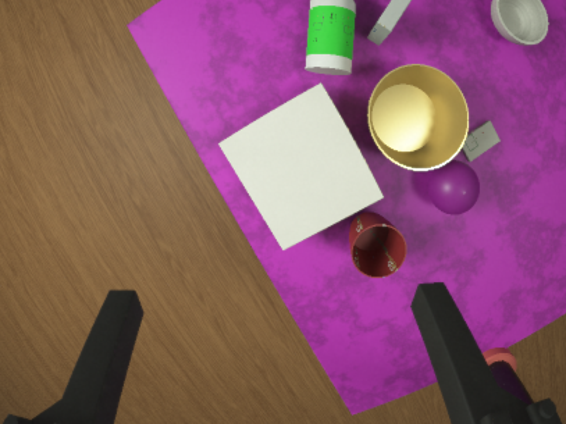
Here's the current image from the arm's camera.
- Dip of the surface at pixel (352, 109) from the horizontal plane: 0°
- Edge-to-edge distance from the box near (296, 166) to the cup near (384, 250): 1.6 centimeters
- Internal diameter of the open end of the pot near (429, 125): 11.1 centimeters
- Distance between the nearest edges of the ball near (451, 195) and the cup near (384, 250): 5.7 centimeters
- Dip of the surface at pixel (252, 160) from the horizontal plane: 0°
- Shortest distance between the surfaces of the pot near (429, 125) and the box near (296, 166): 1.9 centimeters
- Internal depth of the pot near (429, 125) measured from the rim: 6.6 centimeters
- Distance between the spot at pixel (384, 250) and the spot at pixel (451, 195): 11.3 centimeters
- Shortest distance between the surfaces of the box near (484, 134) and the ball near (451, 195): 1.7 centimeters
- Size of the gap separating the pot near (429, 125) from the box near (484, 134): 3.1 centimeters
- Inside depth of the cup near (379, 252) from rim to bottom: 7.2 centimeters
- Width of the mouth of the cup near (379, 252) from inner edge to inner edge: 6.0 centimeters
